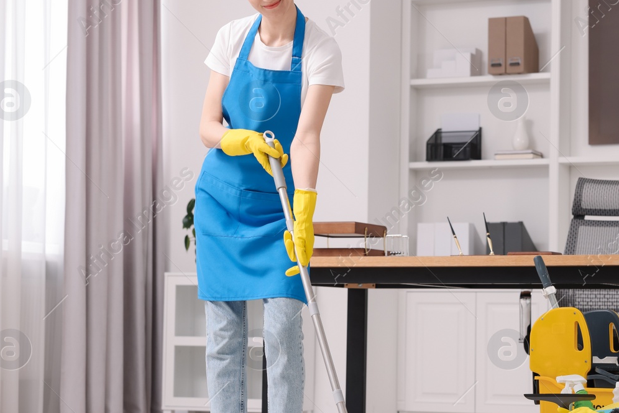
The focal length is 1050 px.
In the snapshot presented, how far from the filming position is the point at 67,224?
4.48 m

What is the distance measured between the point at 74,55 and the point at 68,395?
1419 mm

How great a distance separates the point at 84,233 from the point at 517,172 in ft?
6.80

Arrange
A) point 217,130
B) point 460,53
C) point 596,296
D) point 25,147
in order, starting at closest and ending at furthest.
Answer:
point 217,130 → point 596,296 → point 25,147 → point 460,53

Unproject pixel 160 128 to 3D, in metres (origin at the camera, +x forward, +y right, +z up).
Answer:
(5.19, -0.72, 0.38)

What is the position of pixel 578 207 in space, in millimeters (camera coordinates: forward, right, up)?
(3802, 983, -3)

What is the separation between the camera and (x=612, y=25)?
4943 millimetres

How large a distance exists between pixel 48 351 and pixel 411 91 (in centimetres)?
213

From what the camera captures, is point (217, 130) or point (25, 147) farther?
point (25, 147)

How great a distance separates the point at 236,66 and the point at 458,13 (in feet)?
9.74

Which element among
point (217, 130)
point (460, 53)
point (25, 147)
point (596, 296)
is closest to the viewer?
point (217, 130)

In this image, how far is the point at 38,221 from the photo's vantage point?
4409 mm

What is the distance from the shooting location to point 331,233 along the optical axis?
3319mm

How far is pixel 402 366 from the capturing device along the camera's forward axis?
198 inches

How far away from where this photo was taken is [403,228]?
5147 mm

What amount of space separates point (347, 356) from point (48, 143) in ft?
5.60

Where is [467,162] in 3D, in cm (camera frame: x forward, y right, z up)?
(506, 76, 22)

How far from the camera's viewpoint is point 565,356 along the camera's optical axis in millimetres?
2561

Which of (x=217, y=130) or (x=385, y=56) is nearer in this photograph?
(x=217, y=130)

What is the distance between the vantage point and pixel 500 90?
513 centimetres

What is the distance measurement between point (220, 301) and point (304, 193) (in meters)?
0.36

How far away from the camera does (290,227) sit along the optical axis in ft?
7.86
